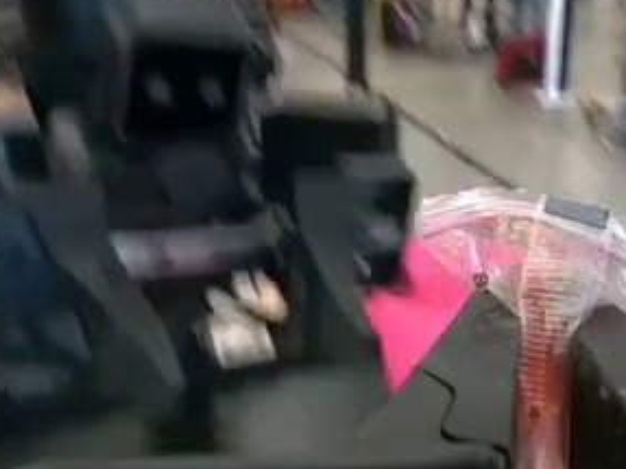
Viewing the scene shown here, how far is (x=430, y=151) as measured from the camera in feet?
12.829

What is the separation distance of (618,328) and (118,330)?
0.159m

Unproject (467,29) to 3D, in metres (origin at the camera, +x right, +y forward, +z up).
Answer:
(1.215, 5.391, 1.618)

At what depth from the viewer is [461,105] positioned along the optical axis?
4.788 metres

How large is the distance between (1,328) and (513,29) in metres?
5.332

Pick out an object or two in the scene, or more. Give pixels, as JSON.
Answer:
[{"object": "red-and-clear candy wrapper", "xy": [537, 282]}]

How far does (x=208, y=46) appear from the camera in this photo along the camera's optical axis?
25.2 centimetres

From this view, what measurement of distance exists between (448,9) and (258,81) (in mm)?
5500

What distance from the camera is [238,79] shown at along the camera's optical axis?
26.0cm

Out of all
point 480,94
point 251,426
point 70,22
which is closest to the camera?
point 70,22

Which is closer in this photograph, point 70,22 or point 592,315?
point 592,315

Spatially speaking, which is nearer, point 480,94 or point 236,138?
point 236,138

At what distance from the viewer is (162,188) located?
263 mm

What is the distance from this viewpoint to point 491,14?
5.237 m

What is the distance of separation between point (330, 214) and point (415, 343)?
31.1 cm

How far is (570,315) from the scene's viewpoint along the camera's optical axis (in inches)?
3.42

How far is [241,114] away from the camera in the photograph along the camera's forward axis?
0.880 feet

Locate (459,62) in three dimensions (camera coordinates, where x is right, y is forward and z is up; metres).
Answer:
(1.186, 5.594, 1.404)
